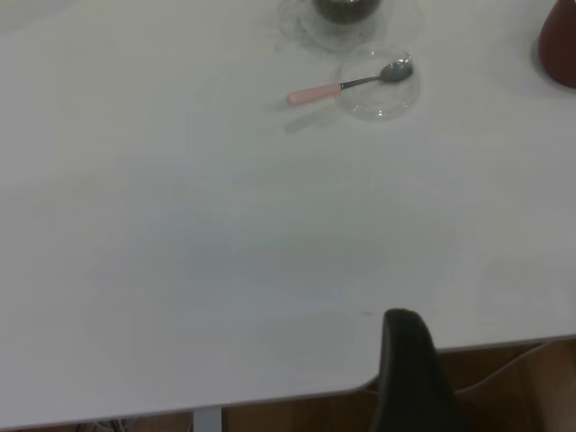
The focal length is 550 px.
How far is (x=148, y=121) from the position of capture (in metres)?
0.57

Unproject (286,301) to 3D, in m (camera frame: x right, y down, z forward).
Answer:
(-0.007, 0.068, 0.478)

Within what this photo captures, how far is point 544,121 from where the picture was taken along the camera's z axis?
53.5cm

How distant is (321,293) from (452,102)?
237 mm

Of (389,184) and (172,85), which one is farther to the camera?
(172,85)

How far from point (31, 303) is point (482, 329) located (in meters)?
0.39

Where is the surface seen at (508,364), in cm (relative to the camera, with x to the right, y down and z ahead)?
(42.7, 28.2, 110.7)

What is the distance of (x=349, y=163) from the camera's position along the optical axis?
1.744ft

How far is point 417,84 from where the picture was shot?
1.844 feet

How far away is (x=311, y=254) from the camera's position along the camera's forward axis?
0.49 metres

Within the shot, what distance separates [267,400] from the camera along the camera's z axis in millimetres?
447

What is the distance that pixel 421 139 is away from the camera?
53.7 centimetres

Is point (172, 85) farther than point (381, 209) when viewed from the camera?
Yes

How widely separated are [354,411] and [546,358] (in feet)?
1.31

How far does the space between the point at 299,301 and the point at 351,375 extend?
0.247 feet

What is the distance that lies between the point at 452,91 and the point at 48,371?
1.494ft

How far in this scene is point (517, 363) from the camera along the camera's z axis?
1107 mm

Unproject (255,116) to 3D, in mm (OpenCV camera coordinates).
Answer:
(-40, -108, 561)

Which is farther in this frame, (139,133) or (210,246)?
(139,133)

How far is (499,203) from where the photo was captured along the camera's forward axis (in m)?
0.50

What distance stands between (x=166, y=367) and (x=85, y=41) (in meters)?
0.38
